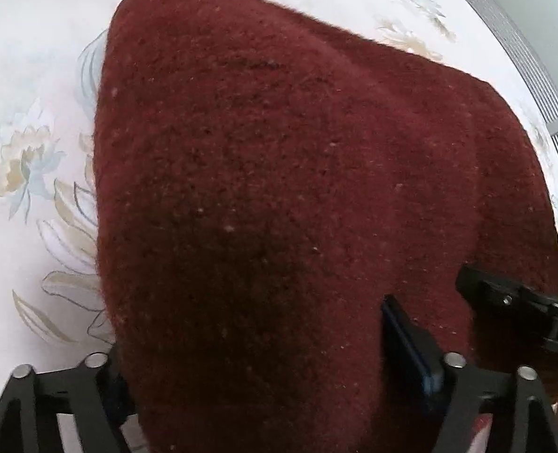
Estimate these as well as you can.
Q1. depth check: the surface at (461, 263) beyond the surface at (353, 31)? Write 1 for yes and 0 for no.
A1. 0

Q2. Which one's nearer, the surface at (166, 330) or the surface at (48, 150)?
A2. surface at (166, 330)

Q3. What distance separates the surface at (494, 70) from the camera, in cm?
A3. 28.3

Q4. Let me know the depth of the surface at (427, 54). (Unit: cm)
A4. 21.1

Q5. Is distance camera to the surface at (417, 31) smaller than 10 cm? Write 1 for yes and 0 for no.
A5. 0

Q6. Between the surface at (427, 54) and the surface at (417, 31), how far is it, in cm?
A6. 3.7

Q7. Compute the norm of the vector from the surface at (353, 31) to the surface at (166, 330). (Unit: cm)
A7. 22.5

